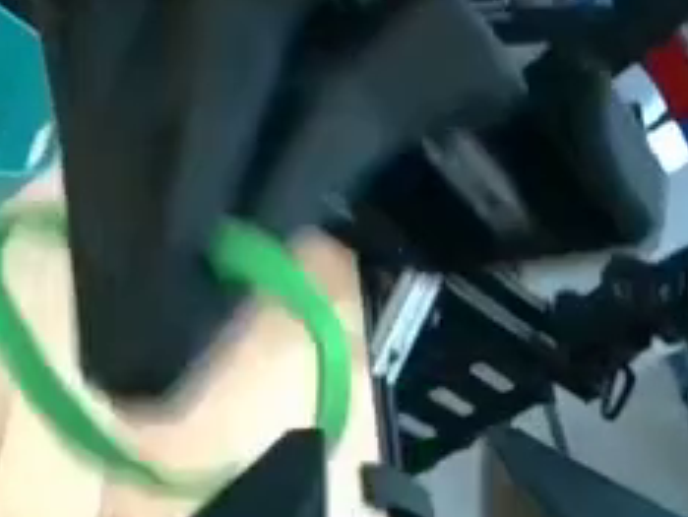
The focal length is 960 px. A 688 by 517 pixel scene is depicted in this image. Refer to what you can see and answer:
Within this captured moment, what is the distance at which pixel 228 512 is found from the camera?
0.264ft

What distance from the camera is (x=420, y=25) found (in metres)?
0.14

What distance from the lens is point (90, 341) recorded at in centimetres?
12.4

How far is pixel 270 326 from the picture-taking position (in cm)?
56.4

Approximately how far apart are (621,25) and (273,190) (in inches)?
19.44

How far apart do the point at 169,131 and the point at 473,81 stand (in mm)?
52

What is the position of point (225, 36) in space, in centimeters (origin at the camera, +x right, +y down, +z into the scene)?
(-1.6, -2.9, 12.7)

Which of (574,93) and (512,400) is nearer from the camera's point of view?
(574,93)

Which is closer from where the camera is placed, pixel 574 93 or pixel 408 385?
pixel 574 93

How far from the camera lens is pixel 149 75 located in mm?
133

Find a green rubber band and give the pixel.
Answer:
(332,355)

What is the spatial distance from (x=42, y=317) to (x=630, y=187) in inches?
12.65

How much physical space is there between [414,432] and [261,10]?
2.332 ft

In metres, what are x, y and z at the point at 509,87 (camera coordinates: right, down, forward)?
(0.026, -0.027, 0.156)

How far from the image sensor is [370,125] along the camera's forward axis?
146mm

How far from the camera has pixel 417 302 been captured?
63.9cm

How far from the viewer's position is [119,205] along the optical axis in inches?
5.01
